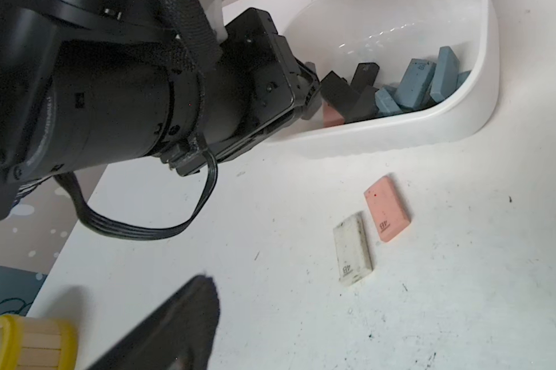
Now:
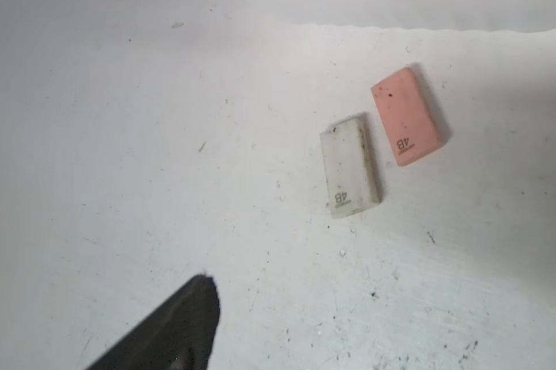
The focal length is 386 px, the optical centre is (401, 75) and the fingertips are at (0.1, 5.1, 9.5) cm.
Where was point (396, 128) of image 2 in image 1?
[379, 216]
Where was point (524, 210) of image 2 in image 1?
[459, 256]
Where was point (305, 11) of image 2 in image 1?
[322, 149]
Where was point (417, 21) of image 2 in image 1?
[387, 145]
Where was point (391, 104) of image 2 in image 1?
[376, 201]
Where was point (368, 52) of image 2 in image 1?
[362, 170]
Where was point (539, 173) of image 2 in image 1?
[467, 230]
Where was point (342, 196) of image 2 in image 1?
[347, 268]
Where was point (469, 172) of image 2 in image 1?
[426, 238]
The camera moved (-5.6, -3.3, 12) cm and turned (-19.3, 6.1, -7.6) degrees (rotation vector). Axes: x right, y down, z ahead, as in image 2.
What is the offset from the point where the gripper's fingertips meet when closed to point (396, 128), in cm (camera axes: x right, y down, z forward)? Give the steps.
Same point in image 1: (379, 216)
Lens distortion: small
Corrected for the turn = (379, 216) rotated by (19.3, -6.1, 7.6) degrees = (330, 75)
Disparity in x = 330 - 396 = -66 px
Pixels from centre = 330 - 401 = -71 px
Depth = (focal length * move right - pixels from centre * move ahead) / disparity = (386 * (-5.6) - (-71) * 12) / (-66) = (-2161.6 - (-852)) / (-66) = -1309.6 / (-66) = 19.8 cm
Right of the camera: about -0.2 cm
Down from the camera: about 2.5 cm
From the fingertips = (right, down, depth) - fingertips = (-0.2, 2.5, 19.8) - (0.1, 5.1, 9.5) = (-0.3, -2.6, 10.3) cm
Would the fingertips close on that exact spot? no
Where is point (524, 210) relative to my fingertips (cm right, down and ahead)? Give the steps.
Same point in image 1: (459, 256)
Lens distortion: small
Corrected for the turn = (459, 256) rotated by (19.3, -6.1, 7.6) degrees = (400, 117)
Disparity in x = 400 - 524 = -124 px
Pixels from centre = 400 - 401 = -1 px
Depth = (focal length * move right - pixels from centre * move ahead) / disparity = (386 * (-5.6) - (-1) * 12) / (-124) = (-2161.6 - (-12)) / (-124) = -2149.6 / (-124) = 17.3 cm
Right of the camera: about 5.5 cm
Down from the camera: about 5.7 cm
From the fingertips = (right, down, depth) - fingertips = (5.5, 5.7, 17.3) - (0.1, 5.1, 9.5) = (5.4, 0.6, 7.8) cm
Would the fingertips close on that exact spot? no
